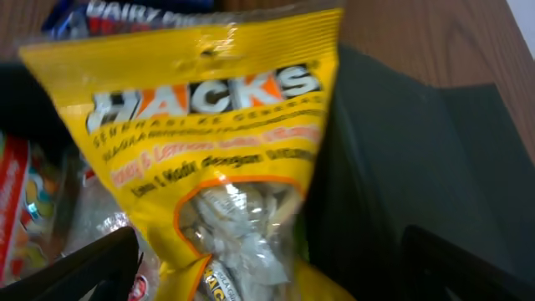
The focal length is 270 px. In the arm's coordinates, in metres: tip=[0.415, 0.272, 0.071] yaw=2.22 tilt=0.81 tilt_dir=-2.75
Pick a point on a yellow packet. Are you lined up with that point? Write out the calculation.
Yellow packet: at (210, 109)
Spot straight below the gripper: (232, 248)
Offset right in the picture ≈ -0.022 m
Offset up in the picture ≈ 0.048 m
Picture right, in the arm's axes = (cos(yaw), sin(yaw)) = (cos(2.22), sin(2.22)) = (-0.605, 0.797)
Picture up, in the arm's axes = (-sin(yaw), cos(yaw)) = (-0.797, -0.605)
Move = offset right × picture right + offset up × picture up = -0.022 × (-0.605, 0.797) + 0.048 × (-0.797, -0.605) = (-0.025, -0.047) m
Goal = tip + move = (0.415, 0.272) + (-0.025, -0.047) = (0.390, 0.225) m
Length of the move = √((-0.025)² + (-0.047)²) = 0.053 m
Lined up (within 0.02 m)? 0.053 ≥ 0.02, so no
